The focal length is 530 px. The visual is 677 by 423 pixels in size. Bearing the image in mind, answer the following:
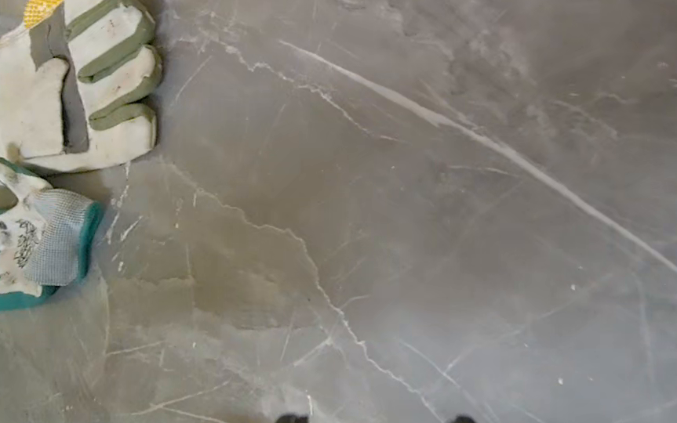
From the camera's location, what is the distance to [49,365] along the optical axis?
456mm

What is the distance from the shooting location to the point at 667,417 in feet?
0.634

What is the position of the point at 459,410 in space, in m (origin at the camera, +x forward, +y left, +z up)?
(0.241, -0.054, -0.080)

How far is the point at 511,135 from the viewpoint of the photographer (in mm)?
228

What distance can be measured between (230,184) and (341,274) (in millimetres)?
100

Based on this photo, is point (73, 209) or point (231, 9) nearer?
point (231, 9)

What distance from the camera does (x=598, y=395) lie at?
0.207 metres

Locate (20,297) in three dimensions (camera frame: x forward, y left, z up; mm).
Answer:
(469, 266, -64)

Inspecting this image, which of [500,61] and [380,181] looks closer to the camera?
[500,61]

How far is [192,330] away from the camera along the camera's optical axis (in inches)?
13.85

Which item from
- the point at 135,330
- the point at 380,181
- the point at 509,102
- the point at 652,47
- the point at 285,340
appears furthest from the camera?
the point at 135,330

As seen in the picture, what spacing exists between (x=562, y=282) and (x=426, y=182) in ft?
0.241

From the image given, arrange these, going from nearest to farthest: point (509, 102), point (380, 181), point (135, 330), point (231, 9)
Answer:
point (509, 102)
point (380, 181)
point (231, 9)
point (135, 330)

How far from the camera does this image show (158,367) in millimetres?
371

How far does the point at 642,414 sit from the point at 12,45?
1.817 feet

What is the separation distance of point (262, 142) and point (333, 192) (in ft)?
0.205

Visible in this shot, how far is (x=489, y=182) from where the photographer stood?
0.768 ft

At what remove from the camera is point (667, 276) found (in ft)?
0.632

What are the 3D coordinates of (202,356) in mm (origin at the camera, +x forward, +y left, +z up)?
(346, 83, -81)

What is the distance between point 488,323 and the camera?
23.3 centimetres

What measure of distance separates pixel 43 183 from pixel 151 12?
15.8 cm

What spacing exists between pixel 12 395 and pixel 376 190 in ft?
1.315

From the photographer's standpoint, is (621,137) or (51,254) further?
(51,254)
